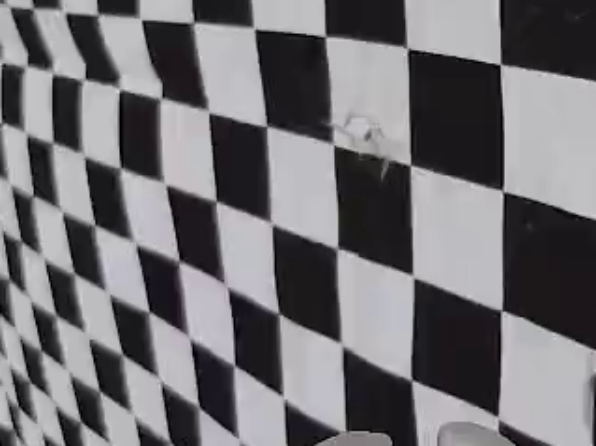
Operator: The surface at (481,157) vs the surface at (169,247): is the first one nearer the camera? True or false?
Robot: true
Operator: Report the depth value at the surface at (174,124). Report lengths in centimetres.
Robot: 22.9cm
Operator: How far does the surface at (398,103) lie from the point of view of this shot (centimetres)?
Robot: 16.9cm
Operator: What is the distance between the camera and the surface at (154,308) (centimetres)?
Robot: 26.5cm
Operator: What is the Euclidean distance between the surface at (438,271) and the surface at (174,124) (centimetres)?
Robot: 8.2cm
